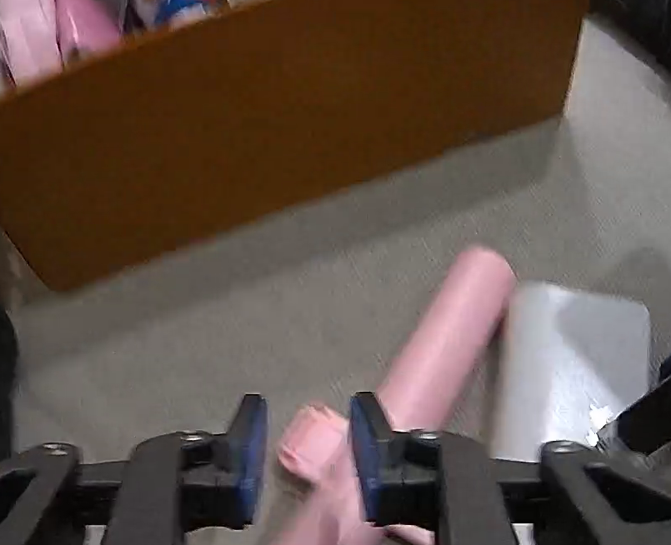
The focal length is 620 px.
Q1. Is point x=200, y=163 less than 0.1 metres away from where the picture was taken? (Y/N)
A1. N.

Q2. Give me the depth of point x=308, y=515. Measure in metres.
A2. I'd estimate 0.202 metres.

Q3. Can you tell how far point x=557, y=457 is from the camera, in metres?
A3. Somewhere near 0.095 metres.

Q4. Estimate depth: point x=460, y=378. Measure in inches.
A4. The depth is 8.9 inches.

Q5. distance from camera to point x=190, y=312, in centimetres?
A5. Roughly 27.4 centimetres.

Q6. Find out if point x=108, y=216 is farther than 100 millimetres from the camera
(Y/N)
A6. Y.

